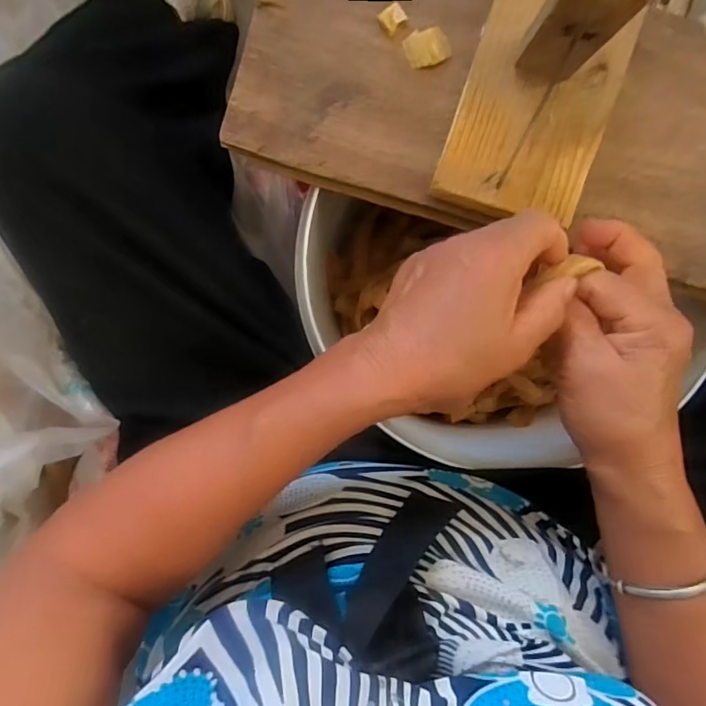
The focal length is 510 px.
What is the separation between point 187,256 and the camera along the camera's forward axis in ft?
1.083

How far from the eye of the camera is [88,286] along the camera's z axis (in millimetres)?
330

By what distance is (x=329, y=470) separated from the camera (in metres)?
0.341

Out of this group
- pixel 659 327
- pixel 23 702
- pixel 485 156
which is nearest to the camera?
pixel 23 702

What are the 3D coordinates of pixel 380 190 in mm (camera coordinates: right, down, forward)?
(18, -107, 331)

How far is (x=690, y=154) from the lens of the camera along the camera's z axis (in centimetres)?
32.5

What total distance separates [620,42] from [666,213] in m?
0.108

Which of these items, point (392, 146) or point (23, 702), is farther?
point (392, 146)

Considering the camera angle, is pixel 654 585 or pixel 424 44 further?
pixel 424 44

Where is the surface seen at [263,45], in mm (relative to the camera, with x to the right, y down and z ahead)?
(-58, -199, 328)

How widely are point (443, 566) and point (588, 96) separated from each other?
0.939ft

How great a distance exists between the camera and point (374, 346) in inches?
9.72

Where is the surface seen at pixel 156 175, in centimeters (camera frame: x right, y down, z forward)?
(-13.3, -12.0, 34.2)

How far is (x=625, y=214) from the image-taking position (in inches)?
13.13

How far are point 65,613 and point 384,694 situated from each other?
0.134 m

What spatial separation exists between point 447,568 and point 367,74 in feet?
0.991

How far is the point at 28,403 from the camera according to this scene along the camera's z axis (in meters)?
0.346

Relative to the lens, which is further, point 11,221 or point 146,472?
point 11,221

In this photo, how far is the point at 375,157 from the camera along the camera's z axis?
32.9 centimetres

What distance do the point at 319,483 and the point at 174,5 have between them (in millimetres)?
496

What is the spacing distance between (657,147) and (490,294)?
191 mm

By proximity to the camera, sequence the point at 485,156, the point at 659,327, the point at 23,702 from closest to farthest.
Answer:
the point at 23,702
the point at 659,327
the point at 485,156

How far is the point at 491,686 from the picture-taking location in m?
0.202
